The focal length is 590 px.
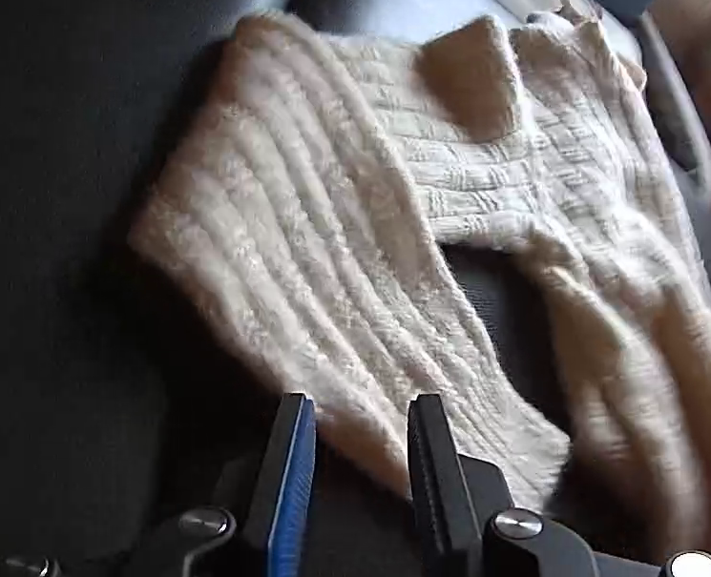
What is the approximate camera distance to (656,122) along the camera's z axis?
978mm

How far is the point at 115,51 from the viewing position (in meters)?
0.24

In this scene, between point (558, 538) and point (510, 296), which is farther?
point (510, 296)

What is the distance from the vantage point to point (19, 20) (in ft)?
0.69

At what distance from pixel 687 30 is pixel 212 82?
156.7 centimetres

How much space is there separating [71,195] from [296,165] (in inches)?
3.67

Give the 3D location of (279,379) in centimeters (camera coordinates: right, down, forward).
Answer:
(-2.7, 3.2, 20.7)

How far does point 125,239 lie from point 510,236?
21.1 centimetres

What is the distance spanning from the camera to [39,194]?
7.55 inches

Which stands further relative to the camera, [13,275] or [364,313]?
[364,313]

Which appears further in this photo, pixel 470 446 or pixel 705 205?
pixel 705 205

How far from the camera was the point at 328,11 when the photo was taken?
1.146 ft

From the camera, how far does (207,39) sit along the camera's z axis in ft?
0.91

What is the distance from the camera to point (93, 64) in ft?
0.75

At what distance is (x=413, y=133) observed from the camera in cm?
30.7

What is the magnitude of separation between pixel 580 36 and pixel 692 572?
0.46 meters

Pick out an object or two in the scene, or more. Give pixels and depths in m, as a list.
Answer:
- sweater (375, 198): 0.258 m

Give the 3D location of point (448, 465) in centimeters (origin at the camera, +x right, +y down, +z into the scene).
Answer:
(1.6, 3.1, 9.7)
